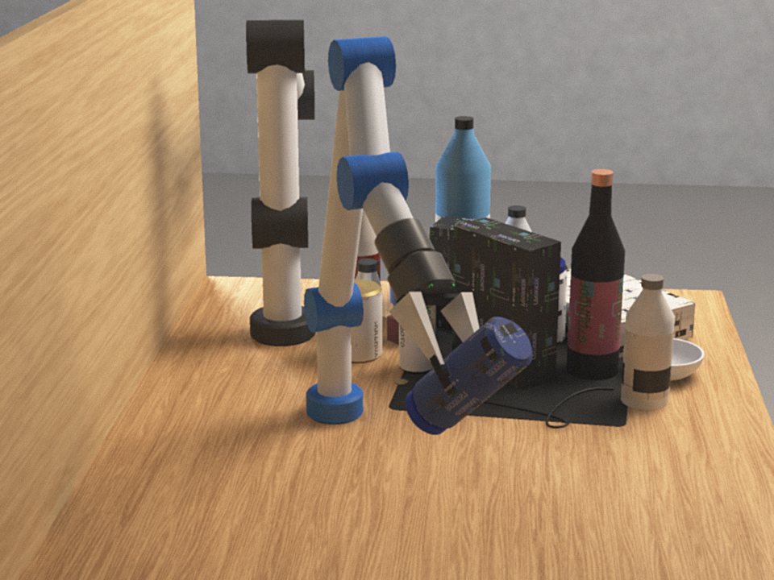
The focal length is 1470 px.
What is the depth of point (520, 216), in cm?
240.5
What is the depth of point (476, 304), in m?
2.124
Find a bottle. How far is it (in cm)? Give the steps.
Pixel: (596, 288)
Opposite edges: (591, 380), (602, 169)
Apparent span = √((602 − 591)² + (380 − 169)²) = 211 px
Actual span ≈ 30.8 cm
Depth = focal length × actual span / apparent span = 1470 × 30.8 / 211 = 214.6 cm
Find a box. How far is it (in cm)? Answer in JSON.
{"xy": [512, 287], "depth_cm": 205.6}
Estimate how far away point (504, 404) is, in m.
2.031
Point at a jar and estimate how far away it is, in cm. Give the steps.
Pixel: (469, 376)
Opposite edges: (412, 421), (523, 330)
Apparent span = √((523 − 412)² + (421 − 330)²) = 144 px
Actual span ≈ 15.7 cm
Depth = focal length × actual span / apparent span = 1470 × 15.7 / 144 = 160.3 cm
